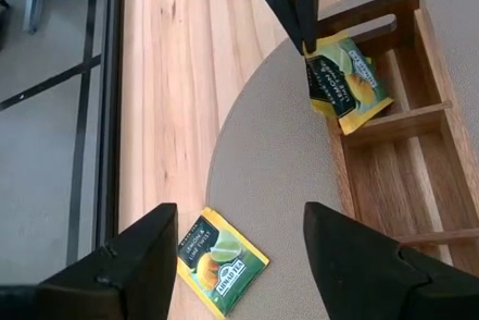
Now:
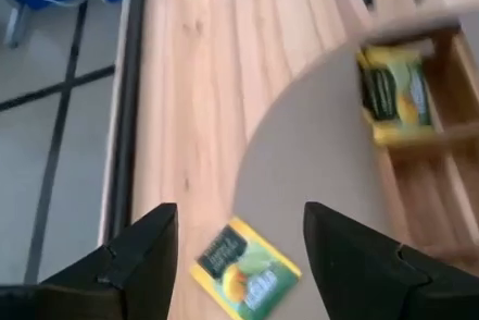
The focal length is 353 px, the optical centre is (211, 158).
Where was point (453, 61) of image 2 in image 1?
[417, 34]
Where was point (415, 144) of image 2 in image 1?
[370, 129]
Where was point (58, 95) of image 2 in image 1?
[79, 76]
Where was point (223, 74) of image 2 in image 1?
[197, 59]
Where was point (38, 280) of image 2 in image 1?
[78, 254]
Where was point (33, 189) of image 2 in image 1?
[65, 170]
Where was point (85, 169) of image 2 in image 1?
hidden
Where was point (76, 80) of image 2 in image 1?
[93, 59]
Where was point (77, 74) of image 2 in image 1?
[94, 54]
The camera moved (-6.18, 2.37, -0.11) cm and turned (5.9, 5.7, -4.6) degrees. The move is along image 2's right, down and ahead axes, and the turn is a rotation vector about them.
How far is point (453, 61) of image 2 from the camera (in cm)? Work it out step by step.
Match in image 1: (417, 34)
Lens distortion: small
Corrected for the turn = (417, 34) rotated by (-5.9, -5.7, 4.6) degrees = (375, 93)
Disparity in x = 375 - 453 = -78 px
Pixels from centre = 375 - 211 = 164 px
Depth = (focal length * move right - pixels from centre * move ahead) / disparity = (353 * (-6.18) - 164 * (-0.11)) / (-78) = (-2181.54 - (-18.04)) / (-78) = -2163.5 / (-78) = 27.7 cm
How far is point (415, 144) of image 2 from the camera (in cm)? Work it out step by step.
Match in image 1: (370, 129)
Lens distortion: small
Corrected for the turn = (370, 129) rotated by (-5.9, -5.7, 4.6) degrees = (330, 177)
Disparity in x = 330 - 415 = -85 px
Pixels from centre = 330 - 211 = 119 px
Depth = (focal length * move right - pixels from centre * move ahead) / disparity = (353 * (-6.18) - 119 * (-0.11)) / (-85) = (-2181.54 - (-13.09)) / (-85) = -2168.45 / (-85) = 25.5 cm
